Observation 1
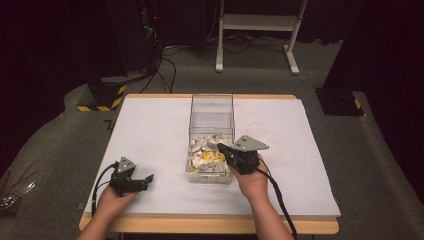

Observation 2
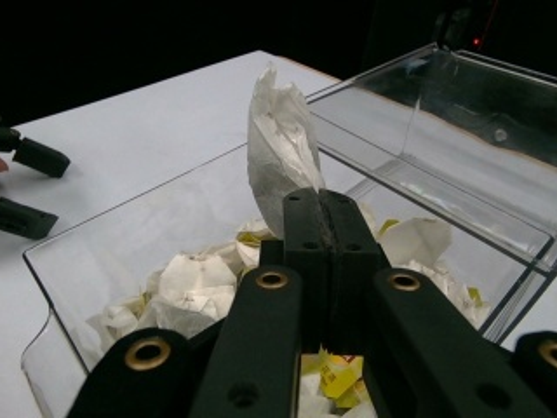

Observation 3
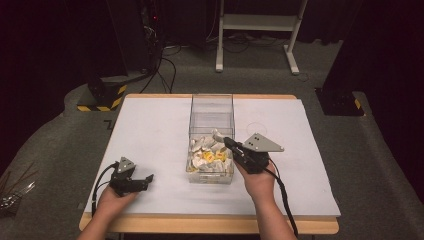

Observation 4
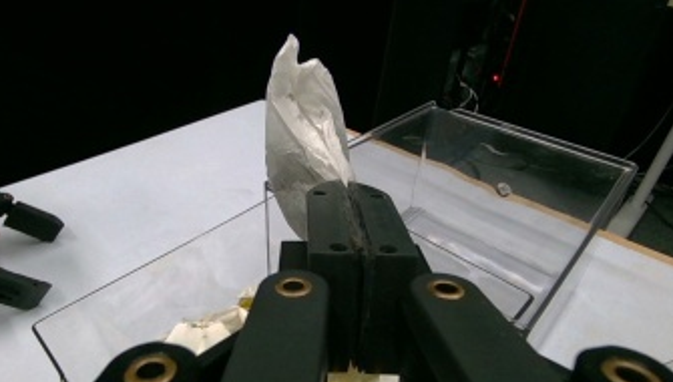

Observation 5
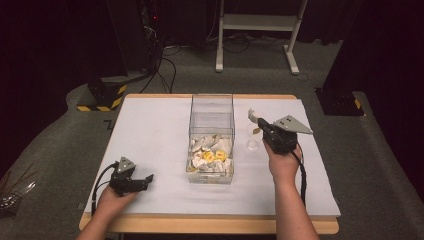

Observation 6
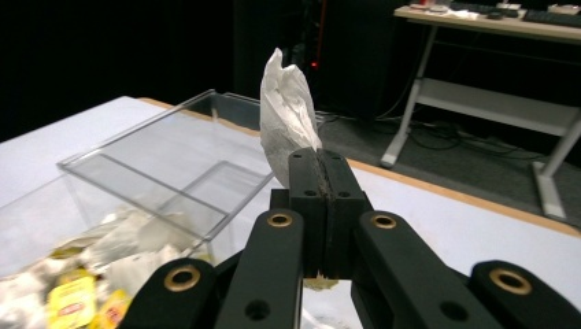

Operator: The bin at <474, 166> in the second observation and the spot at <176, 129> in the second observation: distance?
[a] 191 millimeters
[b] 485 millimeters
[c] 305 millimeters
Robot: c
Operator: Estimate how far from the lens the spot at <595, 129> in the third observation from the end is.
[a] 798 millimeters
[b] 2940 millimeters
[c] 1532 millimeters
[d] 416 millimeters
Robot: c
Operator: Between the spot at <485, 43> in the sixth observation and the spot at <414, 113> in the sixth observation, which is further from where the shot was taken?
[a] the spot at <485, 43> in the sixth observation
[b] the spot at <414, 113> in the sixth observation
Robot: b
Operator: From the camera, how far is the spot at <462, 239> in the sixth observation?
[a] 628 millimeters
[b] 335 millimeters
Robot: b
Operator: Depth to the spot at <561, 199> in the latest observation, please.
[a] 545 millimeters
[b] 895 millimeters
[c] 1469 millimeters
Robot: c
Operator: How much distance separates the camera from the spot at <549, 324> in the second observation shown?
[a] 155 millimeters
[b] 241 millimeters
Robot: b
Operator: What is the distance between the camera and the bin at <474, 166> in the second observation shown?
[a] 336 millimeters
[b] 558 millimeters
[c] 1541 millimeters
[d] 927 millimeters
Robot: a
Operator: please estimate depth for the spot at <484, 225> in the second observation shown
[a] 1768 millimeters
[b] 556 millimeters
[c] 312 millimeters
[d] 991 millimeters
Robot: c
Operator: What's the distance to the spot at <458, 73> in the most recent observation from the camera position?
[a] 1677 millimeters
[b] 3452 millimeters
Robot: a
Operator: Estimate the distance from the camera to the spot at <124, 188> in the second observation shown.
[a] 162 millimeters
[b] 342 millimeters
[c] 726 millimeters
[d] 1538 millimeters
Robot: b
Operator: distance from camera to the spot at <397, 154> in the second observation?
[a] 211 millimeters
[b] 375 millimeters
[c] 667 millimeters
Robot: b
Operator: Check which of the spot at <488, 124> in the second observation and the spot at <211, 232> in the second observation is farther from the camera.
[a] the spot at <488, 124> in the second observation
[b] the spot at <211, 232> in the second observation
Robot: a
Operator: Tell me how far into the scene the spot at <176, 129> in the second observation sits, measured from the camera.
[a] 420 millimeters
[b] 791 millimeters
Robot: a
